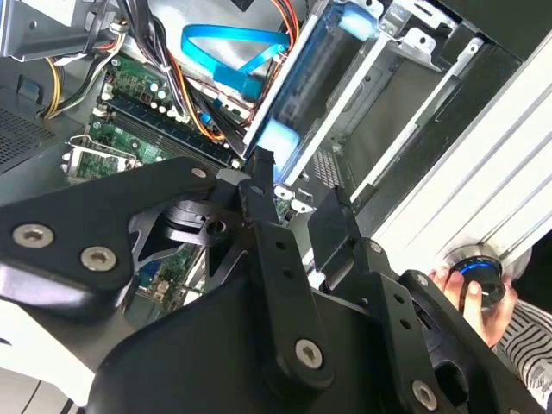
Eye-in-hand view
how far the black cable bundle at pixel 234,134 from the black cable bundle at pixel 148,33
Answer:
approximately 10 centimeters
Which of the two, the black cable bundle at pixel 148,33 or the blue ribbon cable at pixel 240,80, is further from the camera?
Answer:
the black cable bundle
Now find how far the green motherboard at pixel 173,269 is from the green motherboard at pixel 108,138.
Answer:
approximately 19 centimeters
